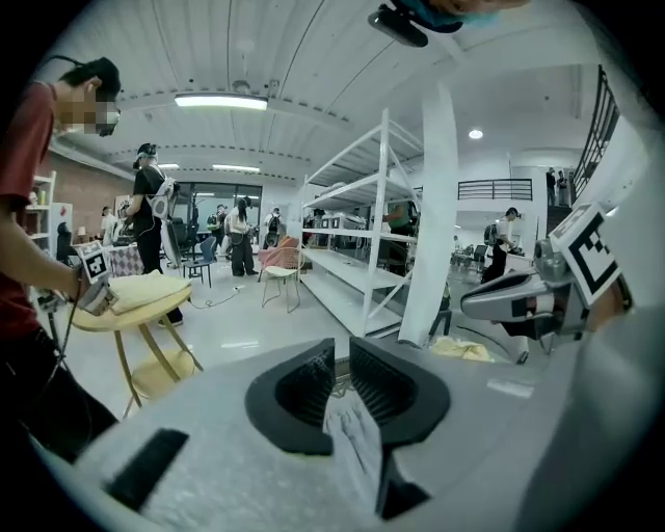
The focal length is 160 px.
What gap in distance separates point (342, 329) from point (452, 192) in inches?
65.27

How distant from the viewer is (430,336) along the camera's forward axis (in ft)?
2.619

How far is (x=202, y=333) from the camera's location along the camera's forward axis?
1160mm

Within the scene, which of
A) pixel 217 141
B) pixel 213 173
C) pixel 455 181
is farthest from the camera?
pixel 213 173

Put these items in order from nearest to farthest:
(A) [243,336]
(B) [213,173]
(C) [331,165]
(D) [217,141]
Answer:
(A) [243,336], (C) [331,165], (D) [217,141], (B) [213,173]

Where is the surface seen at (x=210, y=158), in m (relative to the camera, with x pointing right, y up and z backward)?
(-3.330, 2.745, -3.013)

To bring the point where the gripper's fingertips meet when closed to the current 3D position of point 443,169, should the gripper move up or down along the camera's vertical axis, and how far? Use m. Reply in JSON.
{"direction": "up", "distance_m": 0.801}

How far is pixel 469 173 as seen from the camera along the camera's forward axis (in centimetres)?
467.6

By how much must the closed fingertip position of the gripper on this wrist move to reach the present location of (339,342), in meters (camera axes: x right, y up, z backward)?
(0.016, -0.707, -1.280)

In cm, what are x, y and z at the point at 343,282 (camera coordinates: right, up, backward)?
(11.5, -34.1, -267.2)

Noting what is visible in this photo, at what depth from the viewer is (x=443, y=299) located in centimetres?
134.9

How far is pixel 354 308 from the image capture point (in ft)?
5.804

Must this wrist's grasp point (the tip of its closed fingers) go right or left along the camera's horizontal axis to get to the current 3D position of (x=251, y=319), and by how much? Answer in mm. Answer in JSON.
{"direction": "left", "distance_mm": 951}

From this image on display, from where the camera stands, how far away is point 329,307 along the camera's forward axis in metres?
1.758

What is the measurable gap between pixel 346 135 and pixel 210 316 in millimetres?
3256

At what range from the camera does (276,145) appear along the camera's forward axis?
9.629ft

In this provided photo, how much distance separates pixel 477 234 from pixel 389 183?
265.29 inches

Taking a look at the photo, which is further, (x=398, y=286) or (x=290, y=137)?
(x=290, y=137)

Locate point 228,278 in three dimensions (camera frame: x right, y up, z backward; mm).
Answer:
(-2072, -320, -2637)

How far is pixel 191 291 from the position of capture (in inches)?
70.60

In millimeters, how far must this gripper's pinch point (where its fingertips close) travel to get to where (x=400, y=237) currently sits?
1255

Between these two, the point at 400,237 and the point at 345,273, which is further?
the point at 345,273

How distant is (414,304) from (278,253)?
2296 mm

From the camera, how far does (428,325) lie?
1.274 meters

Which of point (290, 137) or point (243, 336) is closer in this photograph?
point (243, 336)

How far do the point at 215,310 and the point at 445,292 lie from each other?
8.423 feet

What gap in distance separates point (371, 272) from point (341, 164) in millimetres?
1435
